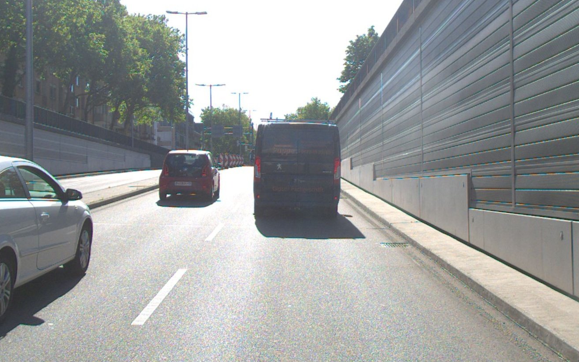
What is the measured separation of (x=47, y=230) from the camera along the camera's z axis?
723 centimetres

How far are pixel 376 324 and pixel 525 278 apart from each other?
8.28 feet

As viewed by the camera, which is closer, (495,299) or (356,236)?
(495,299)

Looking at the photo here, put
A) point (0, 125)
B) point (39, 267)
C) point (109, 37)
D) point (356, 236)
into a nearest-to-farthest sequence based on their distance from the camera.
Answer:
point (39, 267) → point (356, 236) → point (0, 125) → point (109, 37)

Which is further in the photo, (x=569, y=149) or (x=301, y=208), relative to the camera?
(x=301, y=208)

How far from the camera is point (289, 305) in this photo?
734 cm

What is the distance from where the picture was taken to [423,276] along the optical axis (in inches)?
361

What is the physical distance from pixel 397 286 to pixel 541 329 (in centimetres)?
239

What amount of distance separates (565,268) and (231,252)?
532cm

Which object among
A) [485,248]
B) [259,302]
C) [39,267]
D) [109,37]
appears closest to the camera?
[39,267]

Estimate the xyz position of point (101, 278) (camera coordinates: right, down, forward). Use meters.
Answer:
(-2.24, 1.10, 8.61)

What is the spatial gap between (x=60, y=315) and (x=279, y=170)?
961cm

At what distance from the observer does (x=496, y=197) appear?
31.9 feet

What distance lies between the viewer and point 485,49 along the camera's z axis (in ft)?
33.3

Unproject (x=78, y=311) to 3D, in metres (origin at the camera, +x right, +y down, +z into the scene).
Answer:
(-2.02, 1.19, 6.95)

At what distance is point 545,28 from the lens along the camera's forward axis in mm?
7768

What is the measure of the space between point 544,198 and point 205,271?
4271 millimetres

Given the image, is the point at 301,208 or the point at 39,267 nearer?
the point at 39,267

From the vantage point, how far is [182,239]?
12.6 meters

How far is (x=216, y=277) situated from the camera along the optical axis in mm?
9005

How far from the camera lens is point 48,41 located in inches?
2086

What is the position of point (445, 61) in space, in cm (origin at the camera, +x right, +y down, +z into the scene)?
(281, -205, 1279)

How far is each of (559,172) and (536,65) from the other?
4.32 feet
